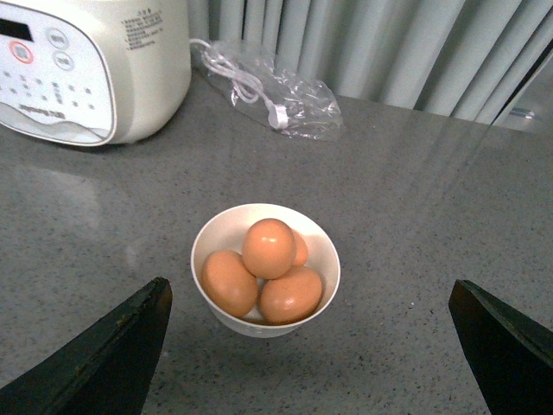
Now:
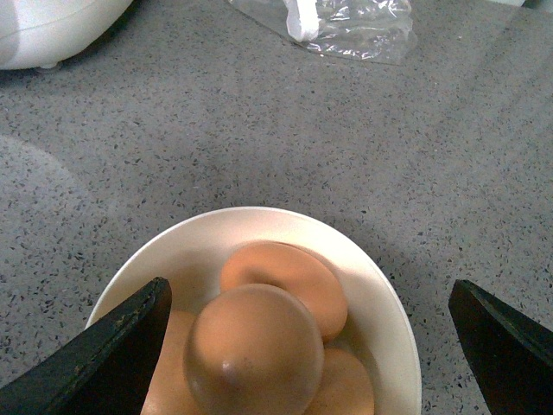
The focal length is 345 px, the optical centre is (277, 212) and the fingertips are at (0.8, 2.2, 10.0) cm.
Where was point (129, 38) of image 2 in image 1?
[175, 126]
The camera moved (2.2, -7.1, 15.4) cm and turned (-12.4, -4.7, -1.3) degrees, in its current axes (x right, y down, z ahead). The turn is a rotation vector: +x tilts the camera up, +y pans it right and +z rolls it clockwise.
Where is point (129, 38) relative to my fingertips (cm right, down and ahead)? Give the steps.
Same point in image 1: (175, 126)
Lens distortion: small
Without the rotation = (175, 126) rotated by (12.4, 4.7, 1.3) degrees = (201, 41)
Parallax in x = 201 - 129 = 72 px
Pixels from centre = 201 - 277 = -76 px
Depth = (focal length * move right - pixels from centre * move ahead) / parallax = (345 * 2.2 - (-76) * 15.4) / 72 = (759 - (-1170.4)) / 72 = 1929.4 / 72 = 26.8 cm
Right of the camera ~ -11.6 cm
Down from the camera ~ -13.7 cm
From the fingertips = (right, down, depth) - fingertips = (-11.6, -13.7, 26.8) - (0.8, 2.2, 10.0) = (-12.4, -15.9, 16.8) cm
Would closing now pinch that exact spot? no
